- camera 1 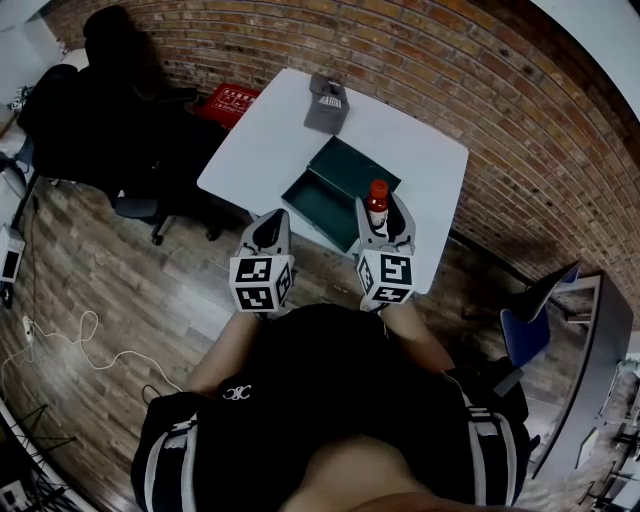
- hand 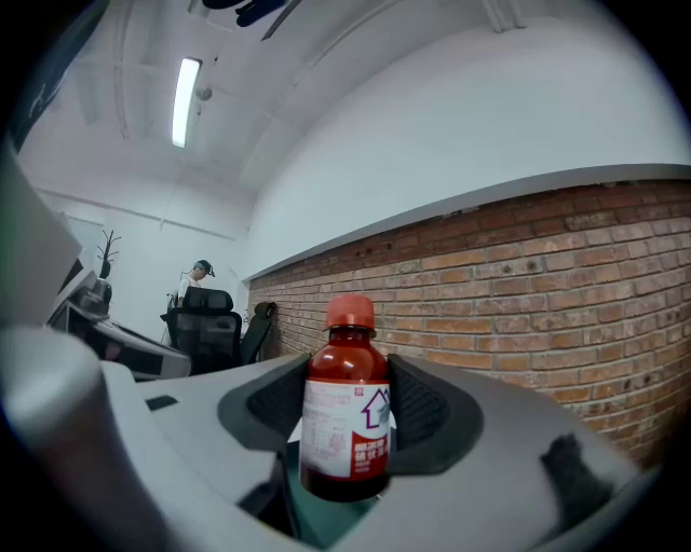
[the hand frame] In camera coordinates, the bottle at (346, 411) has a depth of 2.8 in.
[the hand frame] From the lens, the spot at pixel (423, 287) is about 23.8 in away.
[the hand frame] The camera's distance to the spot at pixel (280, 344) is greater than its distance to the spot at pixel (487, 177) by 40.2 in.
